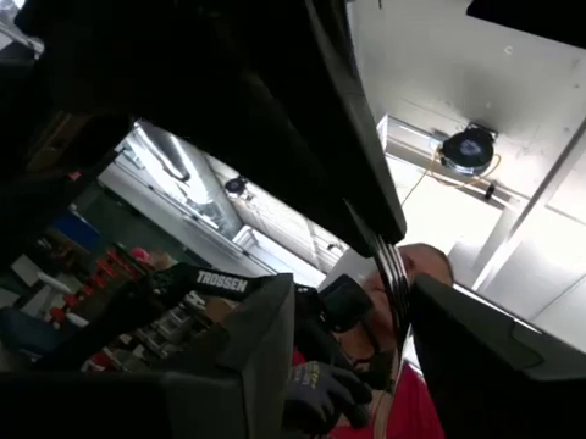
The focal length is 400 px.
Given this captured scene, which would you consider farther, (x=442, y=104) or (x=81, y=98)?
(x=442, y=104)

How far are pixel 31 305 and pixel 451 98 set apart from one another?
10.568 feet

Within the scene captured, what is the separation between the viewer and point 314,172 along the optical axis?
8.3 cm

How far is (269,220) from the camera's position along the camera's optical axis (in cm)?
496.4

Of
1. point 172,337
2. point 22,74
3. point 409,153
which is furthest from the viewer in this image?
point 409,153

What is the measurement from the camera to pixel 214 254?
4974 millimetres

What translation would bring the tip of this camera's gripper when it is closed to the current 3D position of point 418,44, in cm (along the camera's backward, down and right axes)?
(-205.3, -99.1, 67.9)

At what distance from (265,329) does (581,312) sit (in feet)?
11.741

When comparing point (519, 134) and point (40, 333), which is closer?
point (519, 134)

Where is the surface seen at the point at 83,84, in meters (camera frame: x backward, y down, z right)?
(-0.081, -0.027, -0.042)

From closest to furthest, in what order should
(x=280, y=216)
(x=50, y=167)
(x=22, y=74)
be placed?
(x=22, y=74) < (x=50, y=167) < (x=280, y=216)

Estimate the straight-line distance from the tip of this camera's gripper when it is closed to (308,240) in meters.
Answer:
4.741

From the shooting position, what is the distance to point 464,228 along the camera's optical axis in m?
2.776

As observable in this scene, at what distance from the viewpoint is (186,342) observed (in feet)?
8.700

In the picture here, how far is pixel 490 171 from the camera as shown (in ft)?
8.225

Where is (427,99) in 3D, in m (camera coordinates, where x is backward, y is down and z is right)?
(-2.406, -0.742, 0.833)

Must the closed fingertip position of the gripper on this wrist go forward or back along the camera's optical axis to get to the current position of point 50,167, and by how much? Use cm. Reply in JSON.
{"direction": "forward", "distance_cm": 2.9}

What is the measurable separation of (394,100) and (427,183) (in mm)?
604

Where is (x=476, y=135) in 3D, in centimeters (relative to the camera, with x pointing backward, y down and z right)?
(-226.5, -48.9, 107.6)

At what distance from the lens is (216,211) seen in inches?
198.29

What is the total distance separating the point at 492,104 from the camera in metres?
2.145

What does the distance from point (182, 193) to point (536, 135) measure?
395.0cm

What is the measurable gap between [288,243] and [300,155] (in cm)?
499.3

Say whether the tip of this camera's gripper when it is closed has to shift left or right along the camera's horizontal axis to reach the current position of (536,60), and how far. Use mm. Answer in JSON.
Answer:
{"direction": "right", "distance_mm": 1141}

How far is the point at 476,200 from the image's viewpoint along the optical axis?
2.567 metres

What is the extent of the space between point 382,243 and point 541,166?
2598 mm

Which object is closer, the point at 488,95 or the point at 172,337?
the point at 488,95
